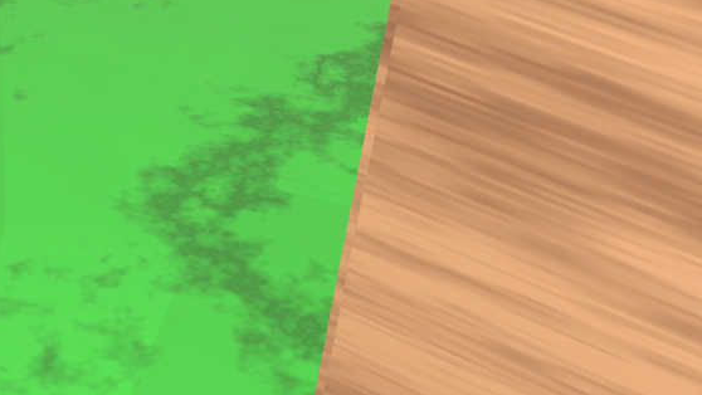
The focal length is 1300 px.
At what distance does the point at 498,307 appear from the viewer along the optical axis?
1.491 feet

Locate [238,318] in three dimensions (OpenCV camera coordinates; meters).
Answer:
(-0.070, 0.075, 0.806)

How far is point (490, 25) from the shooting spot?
414 millimetres

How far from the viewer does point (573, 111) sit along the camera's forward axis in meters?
0.411

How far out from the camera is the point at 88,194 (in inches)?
35.40

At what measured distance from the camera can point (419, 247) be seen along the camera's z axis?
18.13 inches

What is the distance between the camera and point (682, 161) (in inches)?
15.75

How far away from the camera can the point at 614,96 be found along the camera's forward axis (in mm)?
403

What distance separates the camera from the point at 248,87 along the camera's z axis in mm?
1079

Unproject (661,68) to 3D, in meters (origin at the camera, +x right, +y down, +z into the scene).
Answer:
(0.094, -0.039, 0.392)

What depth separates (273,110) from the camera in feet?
3.452
